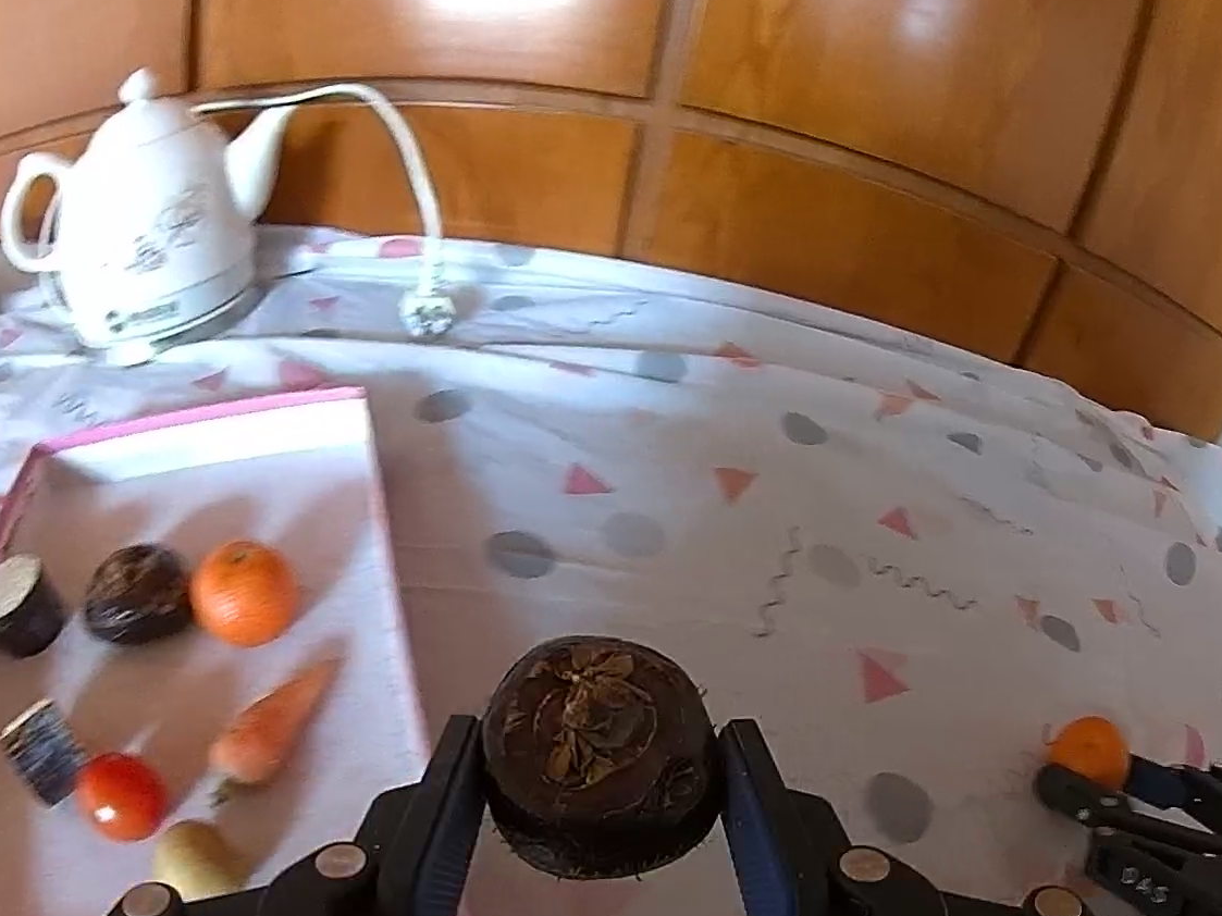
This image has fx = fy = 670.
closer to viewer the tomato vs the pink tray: The tomato
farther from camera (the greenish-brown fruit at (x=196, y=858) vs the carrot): The carrot
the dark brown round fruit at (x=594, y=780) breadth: 3.8 cm
